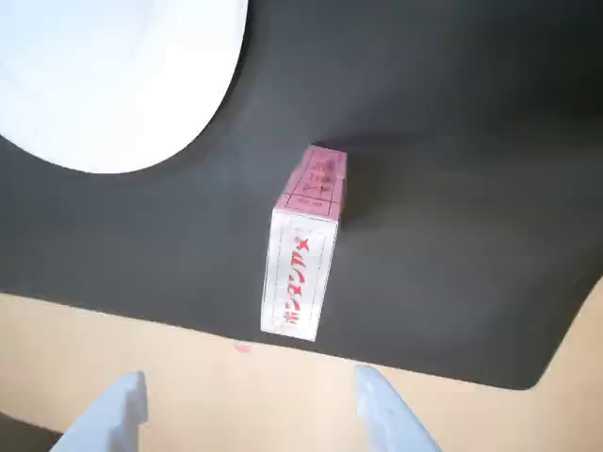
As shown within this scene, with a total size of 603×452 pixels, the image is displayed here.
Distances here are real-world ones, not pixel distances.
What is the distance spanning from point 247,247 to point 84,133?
0.104 meters

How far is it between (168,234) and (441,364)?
16.6 centimetres

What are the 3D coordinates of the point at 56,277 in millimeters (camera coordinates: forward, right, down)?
(295, -189, 36)

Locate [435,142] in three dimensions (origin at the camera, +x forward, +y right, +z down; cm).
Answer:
(21.2, 4.0, -3.4)

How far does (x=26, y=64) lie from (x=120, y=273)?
0.451 ft

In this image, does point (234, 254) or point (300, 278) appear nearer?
point (300, 278)

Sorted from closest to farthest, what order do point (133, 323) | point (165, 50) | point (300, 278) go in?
point (300, 278) → point (165, 50) → point (133, 323)

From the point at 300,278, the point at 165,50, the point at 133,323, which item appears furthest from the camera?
the point at 133,323

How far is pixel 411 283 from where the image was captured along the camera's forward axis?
0.252m

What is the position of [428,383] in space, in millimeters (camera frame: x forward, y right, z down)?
(287, 52, 94)

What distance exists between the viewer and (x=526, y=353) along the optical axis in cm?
26.6

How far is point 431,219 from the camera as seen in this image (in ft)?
0.759

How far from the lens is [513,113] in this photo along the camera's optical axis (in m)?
0.200

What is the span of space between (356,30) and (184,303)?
0.592ft

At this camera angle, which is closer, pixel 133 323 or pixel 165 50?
pixel 165 50

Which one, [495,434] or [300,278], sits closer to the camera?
[300,278]

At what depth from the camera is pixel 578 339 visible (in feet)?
0.839

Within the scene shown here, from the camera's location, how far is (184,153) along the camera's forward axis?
9.16 inches

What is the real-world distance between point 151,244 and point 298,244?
0.186 meters

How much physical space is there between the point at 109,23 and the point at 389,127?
13.5cm

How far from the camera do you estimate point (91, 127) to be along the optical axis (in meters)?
0.224

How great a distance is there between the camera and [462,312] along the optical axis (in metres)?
0.257

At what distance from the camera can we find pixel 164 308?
0.947 ft
